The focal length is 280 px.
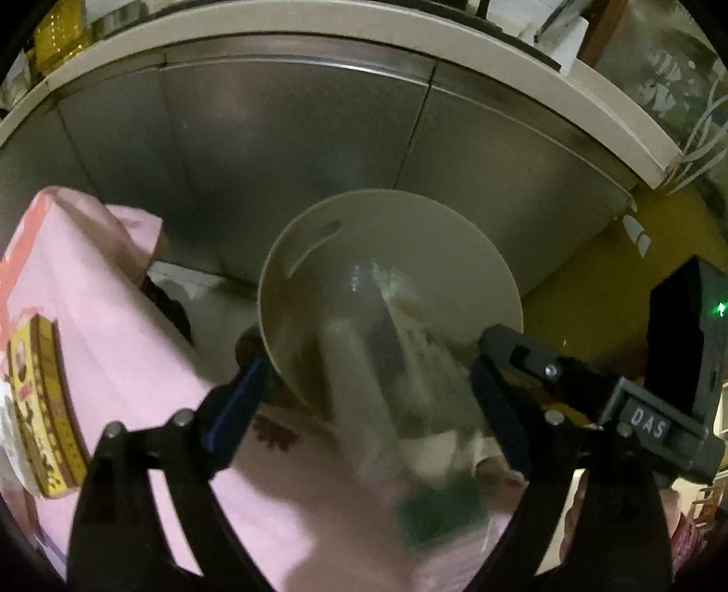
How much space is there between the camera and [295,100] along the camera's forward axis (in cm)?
28.1

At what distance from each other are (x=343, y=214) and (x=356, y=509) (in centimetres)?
23.3

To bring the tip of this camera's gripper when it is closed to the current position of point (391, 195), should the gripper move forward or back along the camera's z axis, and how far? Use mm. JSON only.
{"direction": "forward", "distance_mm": 121}

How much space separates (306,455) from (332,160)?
1.172 ft

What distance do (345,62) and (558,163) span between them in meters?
0.300

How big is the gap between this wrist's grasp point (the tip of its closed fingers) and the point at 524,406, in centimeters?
7.5

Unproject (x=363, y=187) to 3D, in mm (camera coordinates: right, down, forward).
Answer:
(-7, -149, 397)

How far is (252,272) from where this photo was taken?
707mm

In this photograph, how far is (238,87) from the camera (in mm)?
262

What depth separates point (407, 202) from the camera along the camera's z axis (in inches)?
10.07

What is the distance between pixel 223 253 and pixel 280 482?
645 mm

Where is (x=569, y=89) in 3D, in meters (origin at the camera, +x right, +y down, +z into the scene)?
(0.221, -0.218, 0.186)

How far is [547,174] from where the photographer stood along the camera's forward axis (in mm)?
308

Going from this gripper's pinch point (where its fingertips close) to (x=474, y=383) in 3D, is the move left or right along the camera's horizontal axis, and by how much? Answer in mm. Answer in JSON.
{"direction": "right", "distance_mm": 46}

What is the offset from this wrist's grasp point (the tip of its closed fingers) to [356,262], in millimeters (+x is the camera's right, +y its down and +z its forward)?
(-13, -62, 165)

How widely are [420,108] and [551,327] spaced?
494 millimetres

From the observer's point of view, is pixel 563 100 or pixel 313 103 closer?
pixel 563 100

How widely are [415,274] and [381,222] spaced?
67 mm

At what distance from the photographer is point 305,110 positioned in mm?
294

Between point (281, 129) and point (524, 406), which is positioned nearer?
point (524, 406)

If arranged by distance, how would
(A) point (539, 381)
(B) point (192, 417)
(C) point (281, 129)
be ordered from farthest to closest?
(C) point (281, 129) > (A) point (539, 381) > (B) point (192, 417)

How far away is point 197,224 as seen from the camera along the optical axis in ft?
1.738

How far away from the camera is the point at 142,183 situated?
41.7 cm

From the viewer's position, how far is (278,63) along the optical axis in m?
0.236

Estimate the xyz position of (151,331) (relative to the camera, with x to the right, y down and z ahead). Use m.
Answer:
(-0.123, 0.025, 0.123)

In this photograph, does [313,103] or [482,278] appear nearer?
[482,278]

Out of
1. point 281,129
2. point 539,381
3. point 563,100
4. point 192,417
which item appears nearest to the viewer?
point 192,417
